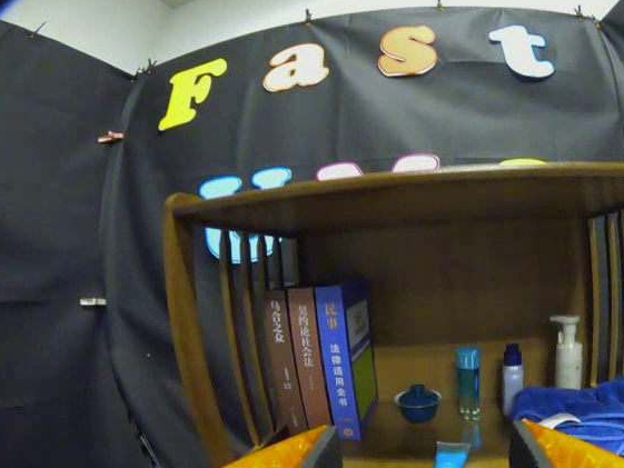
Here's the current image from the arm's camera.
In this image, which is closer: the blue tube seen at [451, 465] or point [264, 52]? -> The blue tube seen at [451, 465]
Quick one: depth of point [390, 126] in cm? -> About 94.8 centimetres
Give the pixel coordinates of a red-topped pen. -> Not found
